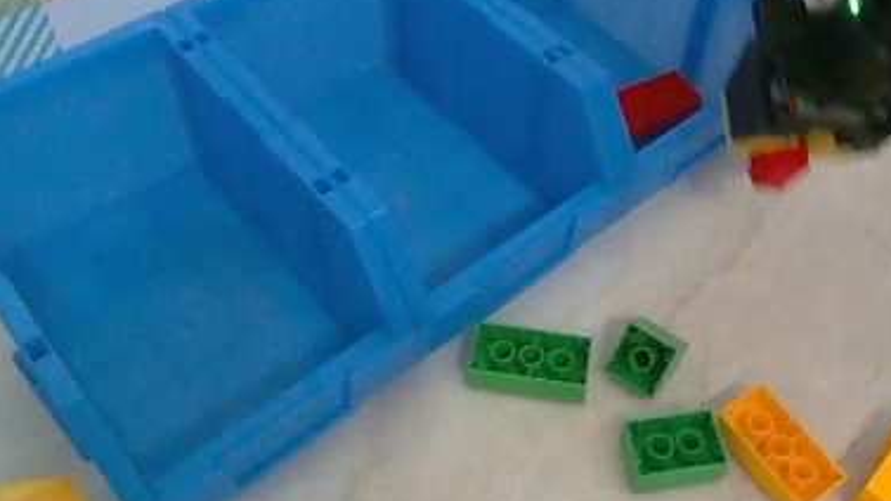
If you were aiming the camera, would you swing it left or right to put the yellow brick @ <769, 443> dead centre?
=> right
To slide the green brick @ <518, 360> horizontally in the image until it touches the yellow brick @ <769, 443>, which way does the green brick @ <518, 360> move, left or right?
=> right
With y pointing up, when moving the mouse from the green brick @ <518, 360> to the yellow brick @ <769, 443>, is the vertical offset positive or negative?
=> negative
